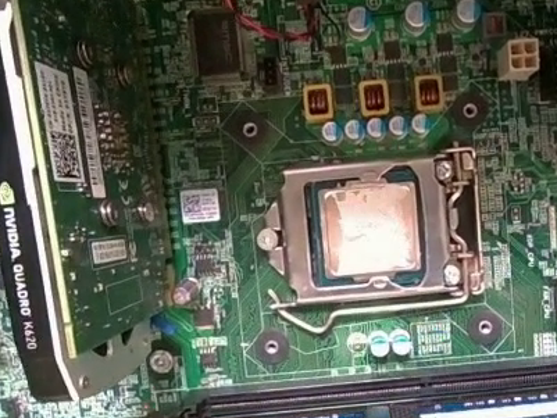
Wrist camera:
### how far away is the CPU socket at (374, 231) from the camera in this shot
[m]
0.185 metres

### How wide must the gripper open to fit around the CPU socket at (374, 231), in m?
0.046 metres

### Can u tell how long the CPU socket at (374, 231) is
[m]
0.076 metres

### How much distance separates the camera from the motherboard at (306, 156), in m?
0.185 metres

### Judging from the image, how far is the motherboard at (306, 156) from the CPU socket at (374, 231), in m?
0.034 metres

